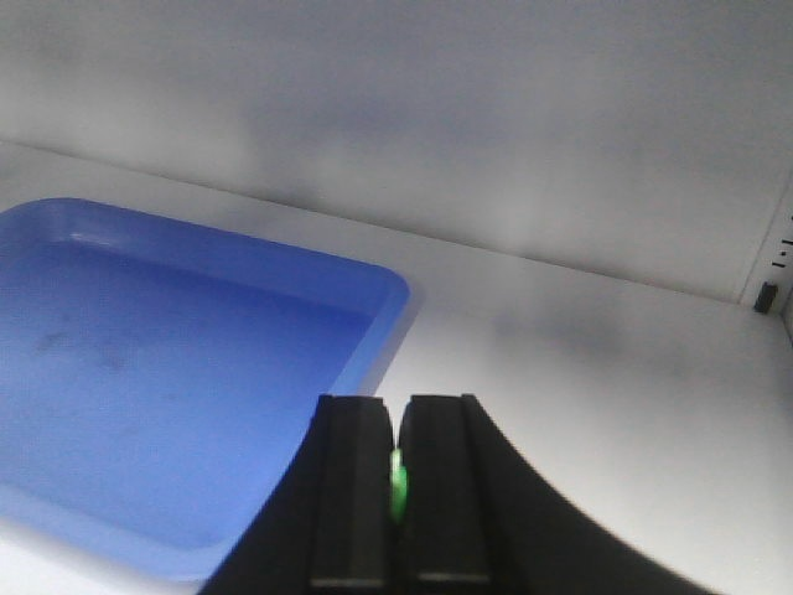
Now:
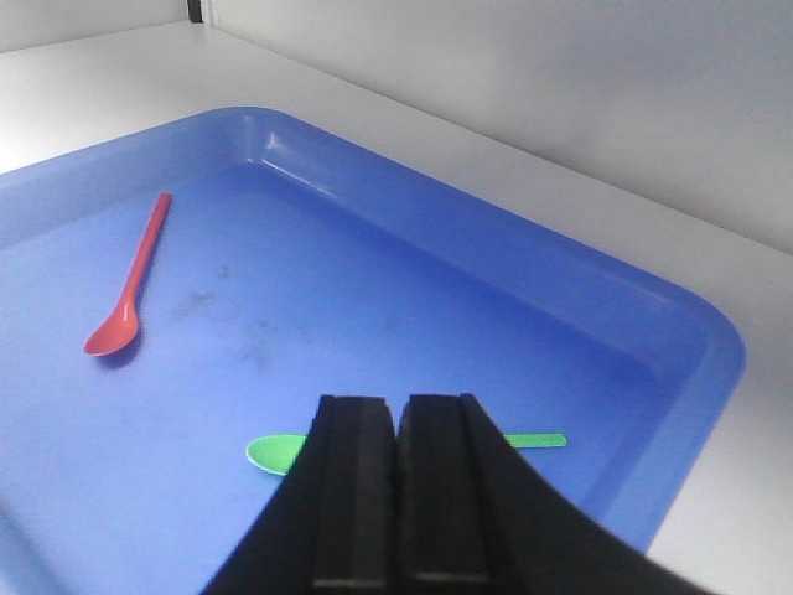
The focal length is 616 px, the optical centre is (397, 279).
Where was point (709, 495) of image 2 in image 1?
[399, 368]
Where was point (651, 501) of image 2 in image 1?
[357, 366]
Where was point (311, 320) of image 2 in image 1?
[142, 333]
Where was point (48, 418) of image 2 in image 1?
out of view
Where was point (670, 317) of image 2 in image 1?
[368, 282]
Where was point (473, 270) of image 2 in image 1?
[250, 282]
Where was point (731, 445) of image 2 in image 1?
[411, 343]
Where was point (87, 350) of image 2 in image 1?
out of view
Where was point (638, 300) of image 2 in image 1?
[350, 276]
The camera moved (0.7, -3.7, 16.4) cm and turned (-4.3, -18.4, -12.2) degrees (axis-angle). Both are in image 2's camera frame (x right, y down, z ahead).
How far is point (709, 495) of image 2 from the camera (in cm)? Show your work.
Same point in image 1: (399, 368)
Lens distortion: small
Corrected for the turn = (399, 368) rotated by (4.3, 18.4, 12.2) degrees = (587, 345)
Disparity in y = 345 - 495 = -150 px
Pixels from centre = 345 - 279 = 66 px
Depth = (focal length · move down - pixels from centre · move ahead) / disparity = (616 · (-3.7) - 66 · 16.4) / (-150) = (-2279.2 - 1082.4) / (-150) = -3361.6 / (-150) = 22.4 cm
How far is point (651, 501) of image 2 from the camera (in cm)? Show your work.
Same point in image 1: (357, 366)
Lens distortion: small
Corrected for the turn = (357, 366) rotated by (4.3, 18.4, 12.2) degrees = (543, 332)
Disparity in y = 332 - 501 = -169 px
Pixels from centre = 332 - 279 = 53 px
Depth = (focal length · move down - pixels from centre · move ahead) / disparity = (616 · (-3.7) - 53 · 16.4) / (-169) = (-2279.2 - 869.2) / (-169) = -3148.4 / (-169) = 18.6 cm
